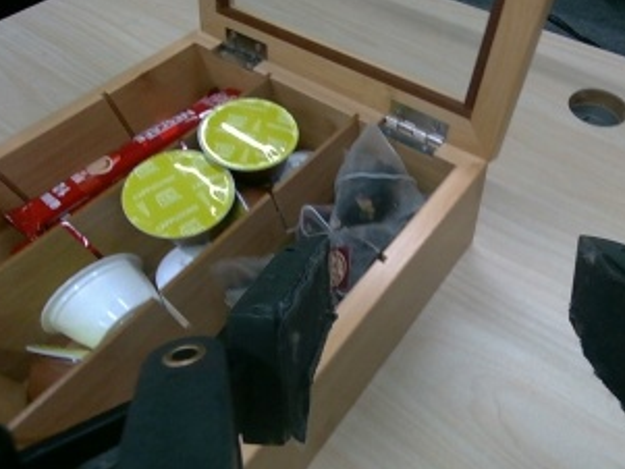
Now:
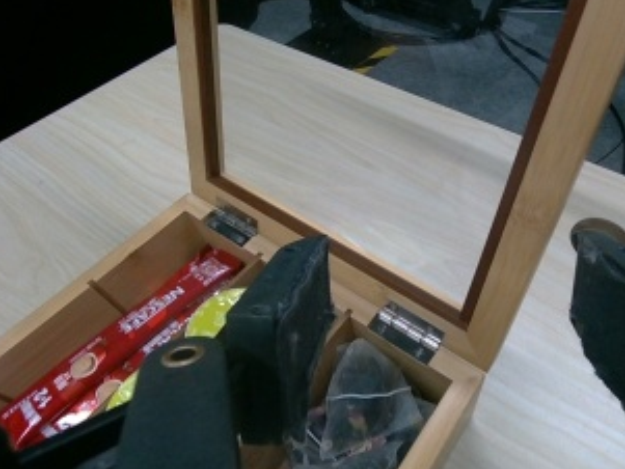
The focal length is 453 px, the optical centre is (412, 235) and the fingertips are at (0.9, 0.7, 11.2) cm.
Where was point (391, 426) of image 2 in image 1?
[396, 216]
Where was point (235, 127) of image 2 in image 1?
out of view
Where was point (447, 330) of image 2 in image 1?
[451, 122]
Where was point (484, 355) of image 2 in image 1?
[486, 142]
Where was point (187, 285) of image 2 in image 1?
[198, 108]
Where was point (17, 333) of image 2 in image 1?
[35, 129]
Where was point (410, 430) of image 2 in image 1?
[413, 212]
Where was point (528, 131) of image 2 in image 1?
out of view
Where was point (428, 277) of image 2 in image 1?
[432, 76]
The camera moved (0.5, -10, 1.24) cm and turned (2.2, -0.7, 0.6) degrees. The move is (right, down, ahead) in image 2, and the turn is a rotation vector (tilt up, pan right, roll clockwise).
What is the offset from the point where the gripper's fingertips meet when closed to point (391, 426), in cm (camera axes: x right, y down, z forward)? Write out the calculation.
In image 1: (396, 216)
Lens distortion: small
Corrected for the turn = (396, 216) rotated by (-2.2, 0.7, -0.6) degrees = (401, 234)
Shift in y = 234 - 426 = -192 px
Pixels from centre = 234 - 235 = -1 px
Depth = (focal length * move down - pixels from centre * move ahead) / shift = (453 * (-10) - (-1) * 1.24) / (-192) = (-4530 - (-1.24)) / (-192) = -4528.76 / (-192) = 23.6 cm
Right of the camera = (x - centre x) * depth / focal length = (391 - 412) * 23.6 / 453 = -1.1 cm
Down from the camera = (y - centre y) * depth / focal length = (426 - 235) * 23.6 / 453 = 10.0 cm
From the fingertips = (right, down, depth) - fingertips = (-1.1, 10.0, 23.6) - (0.9, 0.7, 11.2) = (-2.0, 9.3, 12.4) cm
Between the fingers? no
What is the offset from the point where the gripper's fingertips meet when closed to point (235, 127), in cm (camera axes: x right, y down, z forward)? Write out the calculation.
In image 1: out of view, so can't triangulate
Estimated depth ~ 26.8 cm
Right of the camera = (x - centre x) * depth / focal length = (235 - 412) * 26.8 / 453 = -10.5 cm
Down from the camera = (y - centre y) * depth / focal length = (127 - 235) * 26.8 / 453 = -6.4 cm
From the fingertips = (right, down, depth) - fingertips = (-10.5, -6.4, 26.8) - (0.9, 0.7, 11.2) = (-11.4, -7.1, 15.6) cm
Between the fingers? no
